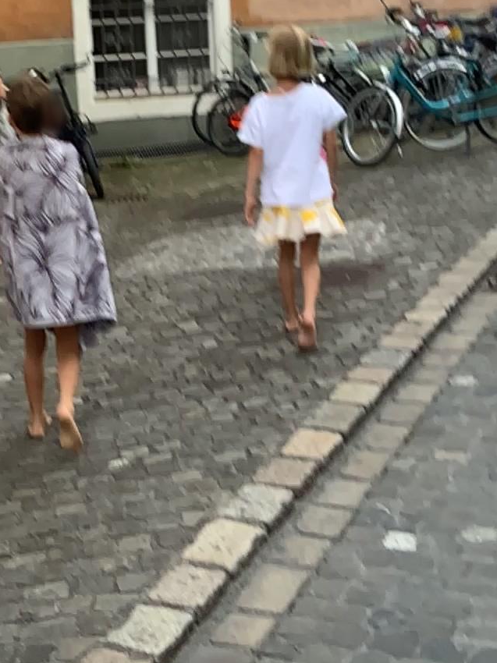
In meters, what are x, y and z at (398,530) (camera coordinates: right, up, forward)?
(0.40, -0.52, 3.47)

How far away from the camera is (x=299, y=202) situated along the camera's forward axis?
4986 millimetres

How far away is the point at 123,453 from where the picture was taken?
159 inches

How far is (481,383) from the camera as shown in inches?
179

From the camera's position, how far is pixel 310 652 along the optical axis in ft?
9.44

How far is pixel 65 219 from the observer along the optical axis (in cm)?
399

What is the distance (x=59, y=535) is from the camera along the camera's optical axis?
3.47 m

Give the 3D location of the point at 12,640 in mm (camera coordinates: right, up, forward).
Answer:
(-541, -704, 2915)

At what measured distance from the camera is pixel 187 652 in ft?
9.49

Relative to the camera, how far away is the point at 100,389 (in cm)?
478

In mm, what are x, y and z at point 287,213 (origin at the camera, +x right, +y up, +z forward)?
(156, 467, 4979)

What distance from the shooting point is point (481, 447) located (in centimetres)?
399
